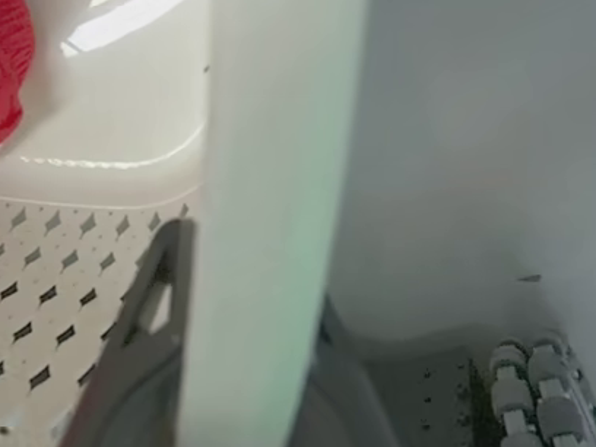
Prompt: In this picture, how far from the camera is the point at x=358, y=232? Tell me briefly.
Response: 49.3 centimetres or so.

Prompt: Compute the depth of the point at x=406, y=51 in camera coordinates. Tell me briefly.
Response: 43.6 centimetres.

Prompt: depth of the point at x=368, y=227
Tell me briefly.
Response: Around 48.9 centimetres.

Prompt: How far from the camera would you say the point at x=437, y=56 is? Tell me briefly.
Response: 43.5 centimetres, roughly.

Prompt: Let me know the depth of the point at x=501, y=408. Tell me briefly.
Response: 40.3 centimetres from the camera.

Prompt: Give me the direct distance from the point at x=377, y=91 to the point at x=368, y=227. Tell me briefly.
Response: Around 9.2 centimetres.

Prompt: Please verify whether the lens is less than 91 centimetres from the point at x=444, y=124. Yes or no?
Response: yes

